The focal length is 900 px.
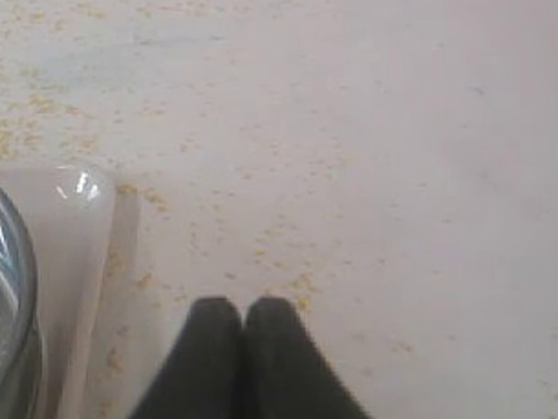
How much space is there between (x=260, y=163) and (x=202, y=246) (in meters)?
0.055

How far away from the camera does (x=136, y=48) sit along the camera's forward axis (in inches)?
18.86

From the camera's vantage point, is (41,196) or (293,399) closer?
(293,399)

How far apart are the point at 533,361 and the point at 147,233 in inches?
6.09

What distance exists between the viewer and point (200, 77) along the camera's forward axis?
45.3 cm

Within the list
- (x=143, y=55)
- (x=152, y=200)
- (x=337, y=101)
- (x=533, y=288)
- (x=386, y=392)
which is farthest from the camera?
(x=143, y=55)

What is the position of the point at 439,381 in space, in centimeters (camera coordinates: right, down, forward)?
(5.3, 5.6, 30.8)

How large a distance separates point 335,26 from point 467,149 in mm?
122

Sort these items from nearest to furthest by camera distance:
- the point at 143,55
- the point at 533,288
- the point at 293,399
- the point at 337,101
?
the point at 293,399, the point at 533,288, the point at 337,101, the point at 143,55

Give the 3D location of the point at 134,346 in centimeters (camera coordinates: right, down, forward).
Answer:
(-5.2, 4.9, 32.6)

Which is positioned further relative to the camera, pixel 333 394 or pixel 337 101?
pixel 337 101

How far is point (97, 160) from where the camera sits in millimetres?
409

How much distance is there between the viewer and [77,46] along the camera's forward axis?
19.11 inches

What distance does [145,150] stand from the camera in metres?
0.411

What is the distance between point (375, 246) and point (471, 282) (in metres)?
0.038

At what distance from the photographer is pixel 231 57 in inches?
18.33

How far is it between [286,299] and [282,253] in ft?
0.080

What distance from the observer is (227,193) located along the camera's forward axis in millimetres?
385

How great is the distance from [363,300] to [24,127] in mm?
196

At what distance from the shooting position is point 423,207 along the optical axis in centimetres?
37.1

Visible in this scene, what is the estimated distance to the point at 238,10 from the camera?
0.503 metres

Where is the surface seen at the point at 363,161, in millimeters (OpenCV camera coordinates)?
(37, -21, 395)

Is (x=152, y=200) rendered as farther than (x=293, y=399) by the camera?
Yes
